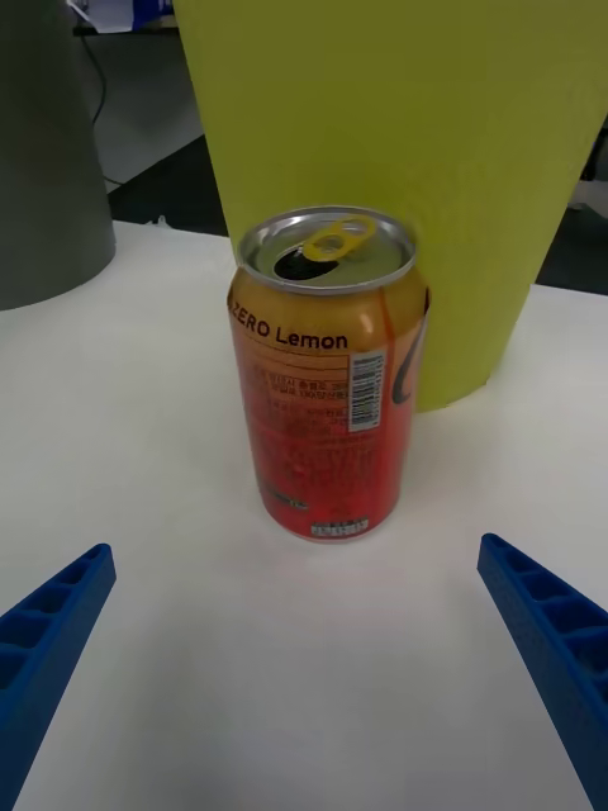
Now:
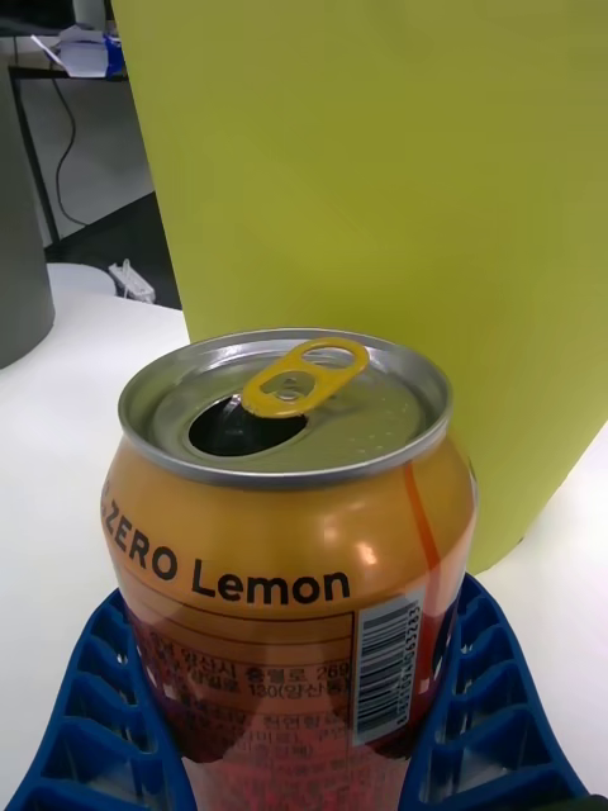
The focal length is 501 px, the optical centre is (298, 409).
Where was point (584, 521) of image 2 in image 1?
[541, 371]
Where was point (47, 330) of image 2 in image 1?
[111, 256]
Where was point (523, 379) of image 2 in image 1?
[452, 227]
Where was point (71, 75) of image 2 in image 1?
[99, 31]
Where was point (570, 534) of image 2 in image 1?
[527, 379]
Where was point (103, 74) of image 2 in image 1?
[130, 27]
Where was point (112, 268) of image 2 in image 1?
[149, 225]
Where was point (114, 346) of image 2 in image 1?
[166, 265]
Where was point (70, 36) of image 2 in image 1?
out of view
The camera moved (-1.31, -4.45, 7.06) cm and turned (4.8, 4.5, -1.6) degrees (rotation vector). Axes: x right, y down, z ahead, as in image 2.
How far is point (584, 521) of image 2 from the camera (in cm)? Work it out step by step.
Same point in image 1: (541, 371)
Lens distortion: small
Corrected for the turn = (541, 371) rotated by (-4.8, -4.5, 1.6) degrees = (494, 420)
Disparity in y = 420 - 521 = -101 px
Pixels from centre = 420 - 409 = 11 px
Depth = (focal length * move down - pixels from centre * move ahead) / disparity = (501 * (-4.45) - 11 * 7.06) / (-101) = (-2229.45 - 77.66) / (-101) = -2307.11 / (-101) = 22.8 cm
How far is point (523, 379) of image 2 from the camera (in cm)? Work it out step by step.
Same point in image 1: (452, 227)
Lens distortion: small
Corrected for the turn = (452, 227) rotated by (-4.8, -4.5, 1.6) degrees = (411, 280)
Disparity in x = 411 - 523 = -112 px
Pixels from centre = 411 - 298 = 113 px
Depth = (focal length * move right - pixels from centre * move ahead) / disparity = (501 * (-1.31) - 113 * 7.06) / (-112) = (-656.31 - 797.78) / (-112) = -1454.09 / (-112) = 13.0 cm
